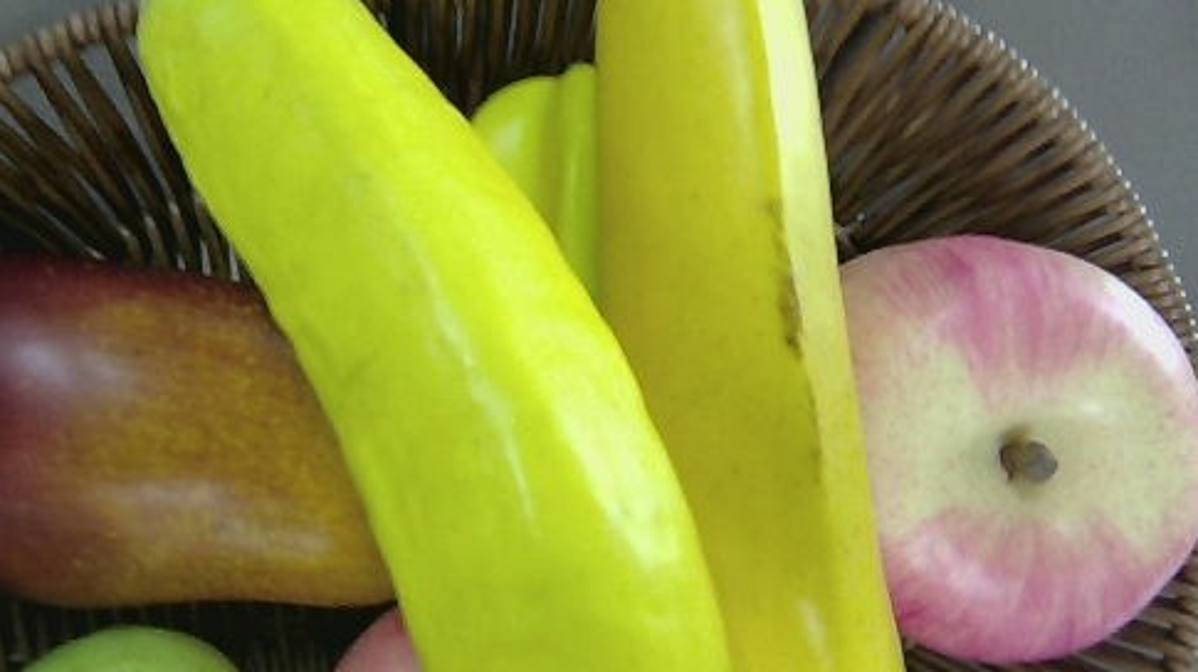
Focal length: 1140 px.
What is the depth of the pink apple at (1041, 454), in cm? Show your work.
Actual size ≈ 7.6 cm
Endpoints: (1010, 240), (1071, 650)
Apparent size = √((1071 - 1010)² + (650 - 240)²) = 415 px
Distance from the camera = focal length × actual size / apparent size = 1140 × 7.6 / 415 = 20.9 cm
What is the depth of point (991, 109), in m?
0.251
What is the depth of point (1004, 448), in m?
0.208
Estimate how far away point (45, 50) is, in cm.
22.5
